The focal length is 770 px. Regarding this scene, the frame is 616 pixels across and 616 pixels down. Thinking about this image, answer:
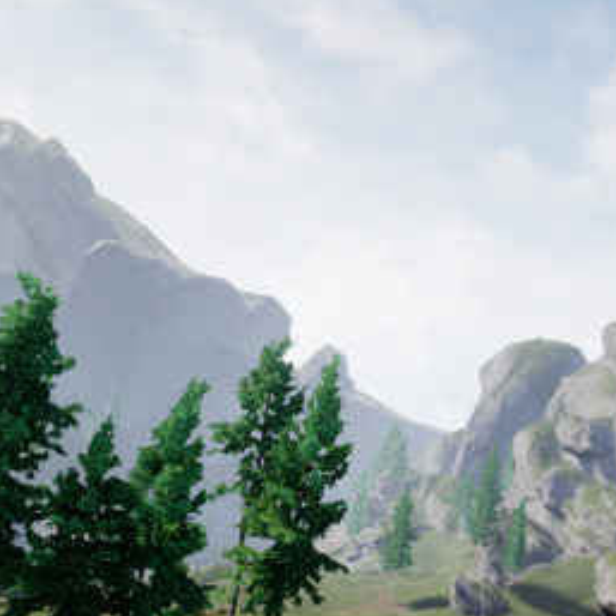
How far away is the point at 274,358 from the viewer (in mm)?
35782

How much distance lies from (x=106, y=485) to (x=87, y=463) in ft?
5.38

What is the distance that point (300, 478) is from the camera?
32968 mm

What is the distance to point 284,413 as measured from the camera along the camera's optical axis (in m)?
34.6

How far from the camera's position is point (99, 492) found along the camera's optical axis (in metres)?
26.6

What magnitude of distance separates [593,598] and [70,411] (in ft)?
232

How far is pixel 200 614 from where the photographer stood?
4273 centimetres

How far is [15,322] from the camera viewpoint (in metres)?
28.1

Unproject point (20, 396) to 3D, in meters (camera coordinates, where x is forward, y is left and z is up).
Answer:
(27.55, 10.04, -2.97)

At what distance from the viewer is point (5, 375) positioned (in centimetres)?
2824

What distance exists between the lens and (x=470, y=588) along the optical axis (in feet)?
251

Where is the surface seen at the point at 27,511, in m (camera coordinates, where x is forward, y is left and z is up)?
(28.68, 10.02, -7.13)

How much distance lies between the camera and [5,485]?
27432 millimetres

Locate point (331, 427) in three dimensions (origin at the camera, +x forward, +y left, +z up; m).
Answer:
(31.05, -0.97, -4.59)
